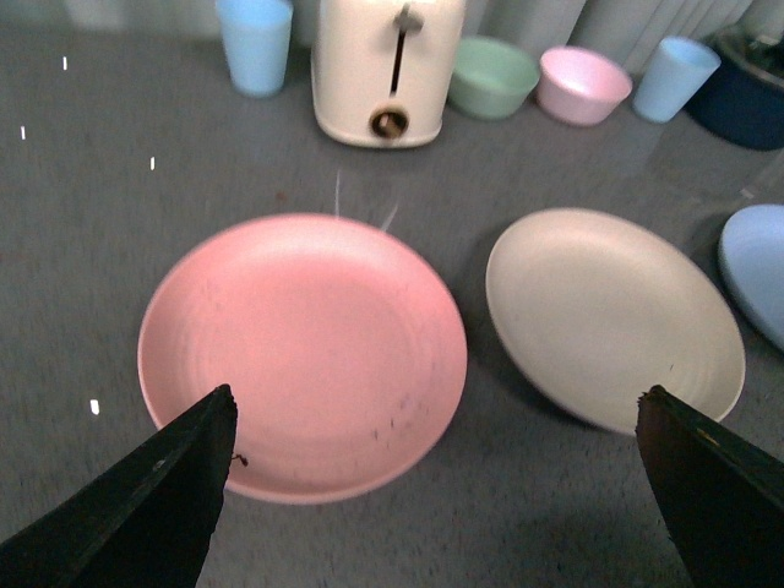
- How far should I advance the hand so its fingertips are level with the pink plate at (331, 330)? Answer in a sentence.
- Along the gripper's pointing direction, the pink plate at (331, 330) lies ahead of the fingertips by 0.235 m.
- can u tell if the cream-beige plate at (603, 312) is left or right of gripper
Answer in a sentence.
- Relative to my fingers, the cream-beige plate at (603, 312) is on my right.
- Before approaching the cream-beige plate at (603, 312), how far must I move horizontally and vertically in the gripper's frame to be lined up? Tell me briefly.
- It's 0.174 m to the right and 0.149 m down.
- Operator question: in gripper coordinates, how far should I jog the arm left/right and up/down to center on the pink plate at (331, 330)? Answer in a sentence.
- Move the gripper 0.054 m to the left and 0.136 m down.
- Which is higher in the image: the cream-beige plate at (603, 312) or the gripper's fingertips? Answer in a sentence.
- The cream-beige plate at (603, 312) is higher in the image.
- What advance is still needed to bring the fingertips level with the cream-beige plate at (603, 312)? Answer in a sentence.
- The forward offset of the cream-beige plate at (603, 312) from the gripper's fingertips along the tool axis is 0.281 m.
